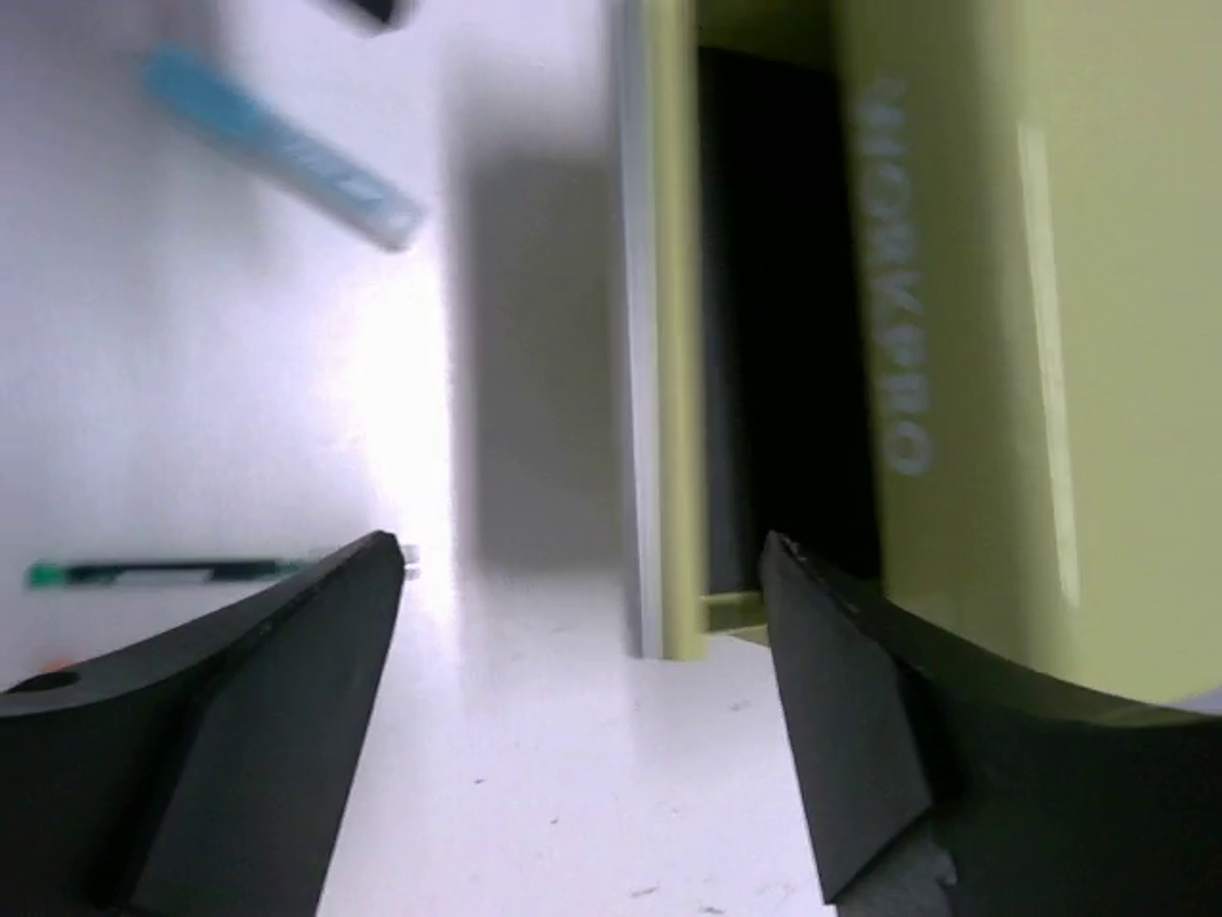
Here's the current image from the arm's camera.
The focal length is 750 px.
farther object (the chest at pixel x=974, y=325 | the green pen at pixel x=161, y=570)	The green pen.
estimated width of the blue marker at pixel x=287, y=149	2.4 cm.
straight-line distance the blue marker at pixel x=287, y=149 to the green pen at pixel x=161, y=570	17.9 cm.
